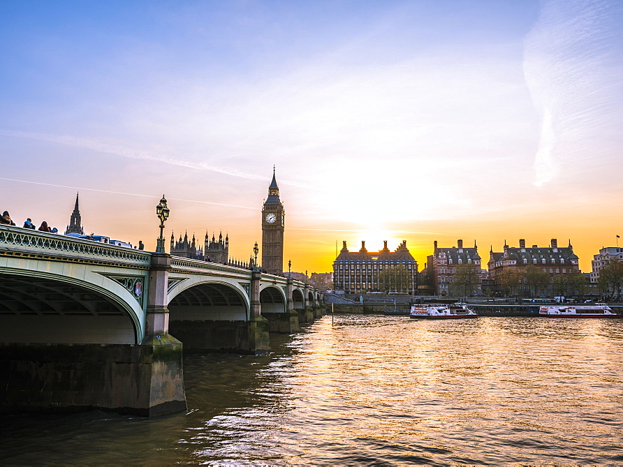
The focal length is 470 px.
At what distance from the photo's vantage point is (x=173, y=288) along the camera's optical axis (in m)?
24.6

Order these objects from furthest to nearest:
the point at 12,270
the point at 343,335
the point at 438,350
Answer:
1. the point at 343,335
2. the point at 438,350
3. the point at 12,270

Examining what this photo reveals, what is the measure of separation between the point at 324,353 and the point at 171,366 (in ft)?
73.5

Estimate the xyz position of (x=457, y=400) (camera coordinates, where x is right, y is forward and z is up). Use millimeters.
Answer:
(7322, 23449, -8403)

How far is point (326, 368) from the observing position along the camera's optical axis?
33.3m

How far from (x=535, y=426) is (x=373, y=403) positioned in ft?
23.8

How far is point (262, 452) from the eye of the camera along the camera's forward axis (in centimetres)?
1626

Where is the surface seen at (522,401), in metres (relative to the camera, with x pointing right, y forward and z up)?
(10.53, 23.32, -8.39)

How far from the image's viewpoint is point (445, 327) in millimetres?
72867

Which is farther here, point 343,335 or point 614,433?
point 343,335

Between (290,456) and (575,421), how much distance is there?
1258 cm

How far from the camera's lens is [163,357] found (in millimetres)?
20576

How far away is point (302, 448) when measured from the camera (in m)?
16.7

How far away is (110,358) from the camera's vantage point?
2033 centimetres

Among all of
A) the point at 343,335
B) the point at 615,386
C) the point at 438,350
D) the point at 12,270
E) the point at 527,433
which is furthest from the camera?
the point at 343,335

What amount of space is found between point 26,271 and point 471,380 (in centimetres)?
2487

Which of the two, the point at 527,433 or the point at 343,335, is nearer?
the point at 527,433

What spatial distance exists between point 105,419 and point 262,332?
70.0 ft

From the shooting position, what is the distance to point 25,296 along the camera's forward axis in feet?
64.4

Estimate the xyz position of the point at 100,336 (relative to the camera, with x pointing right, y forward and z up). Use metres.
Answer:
(-9.40, 20.76, -4.61)

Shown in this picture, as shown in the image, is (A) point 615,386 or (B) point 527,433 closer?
(B) point 527,433

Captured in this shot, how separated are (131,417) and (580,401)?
2135 centimetres

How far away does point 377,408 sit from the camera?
21965mm
